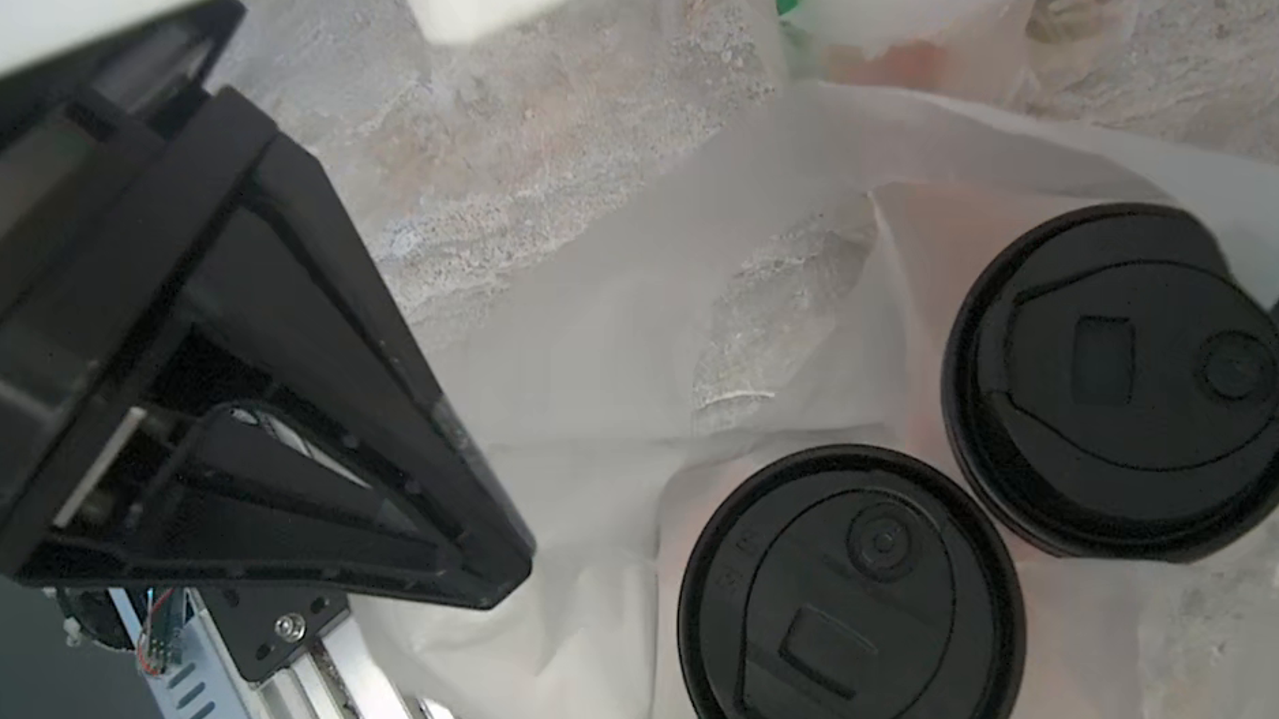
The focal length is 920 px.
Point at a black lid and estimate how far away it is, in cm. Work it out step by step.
Position in the image: (851, 585)
Endpoints: (678, 631), (1023, 631)
Size in the image = 1023 - 678 = 345 px
True size ≈ 8.7 cm
Distance = focal length · true size / size in the image = 920 · 8.7 / 345 = 23.2 cm
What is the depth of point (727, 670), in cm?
23.2
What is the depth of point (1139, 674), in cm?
37.5
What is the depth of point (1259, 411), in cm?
22.0
